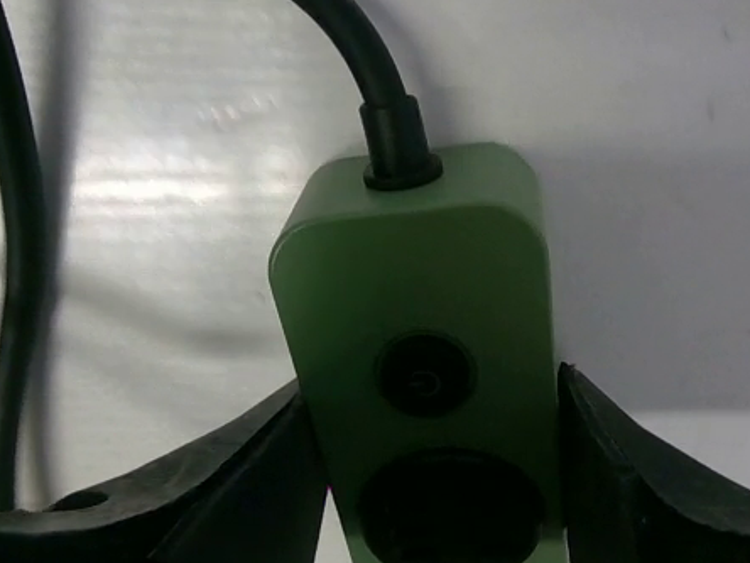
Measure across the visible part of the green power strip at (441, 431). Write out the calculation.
Physical size ≈ 4.4 cm
Edges: (319, 442), (557, 422)
Size in the image = √((557 - 319)² + (442 - 422)²) = 239 px
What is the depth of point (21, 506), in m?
0.169
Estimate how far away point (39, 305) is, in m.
0.138
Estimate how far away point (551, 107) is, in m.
0.120
